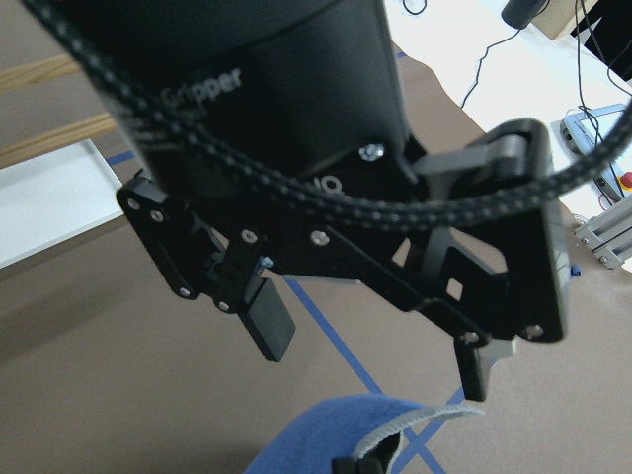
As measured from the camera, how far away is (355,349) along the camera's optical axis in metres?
0.447

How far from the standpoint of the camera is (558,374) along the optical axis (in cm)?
50.1

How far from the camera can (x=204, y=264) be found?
0.584ft

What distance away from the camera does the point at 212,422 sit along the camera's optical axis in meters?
0.379

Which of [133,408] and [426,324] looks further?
[426,324]

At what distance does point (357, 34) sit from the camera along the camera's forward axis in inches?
4.11

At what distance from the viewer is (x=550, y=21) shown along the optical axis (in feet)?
3.677

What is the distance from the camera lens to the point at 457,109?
0.689 m

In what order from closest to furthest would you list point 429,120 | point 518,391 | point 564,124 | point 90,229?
point 90,229, point 518,391, point 429,120, point 564,124

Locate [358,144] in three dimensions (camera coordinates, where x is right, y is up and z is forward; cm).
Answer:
(1.1, 2.3, 11.7)

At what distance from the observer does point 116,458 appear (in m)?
0.347

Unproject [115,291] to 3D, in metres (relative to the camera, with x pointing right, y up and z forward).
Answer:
(-0.181, -0.051, 0.410)

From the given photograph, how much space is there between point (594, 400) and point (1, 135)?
68.2cm

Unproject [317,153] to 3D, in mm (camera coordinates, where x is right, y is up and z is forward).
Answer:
(0, 20, 114)

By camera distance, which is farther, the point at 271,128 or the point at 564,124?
the point at 564,124

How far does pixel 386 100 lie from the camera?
4.58 inches

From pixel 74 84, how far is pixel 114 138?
0.087 meters

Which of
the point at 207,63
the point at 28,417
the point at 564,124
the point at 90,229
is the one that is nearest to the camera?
the point at 207,63

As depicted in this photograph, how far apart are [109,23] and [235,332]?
0.356 m

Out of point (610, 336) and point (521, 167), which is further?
point (610, 336)

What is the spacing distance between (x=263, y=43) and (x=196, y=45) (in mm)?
14

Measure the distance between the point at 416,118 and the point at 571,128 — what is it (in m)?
0.433

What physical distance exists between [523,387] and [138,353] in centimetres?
38.5
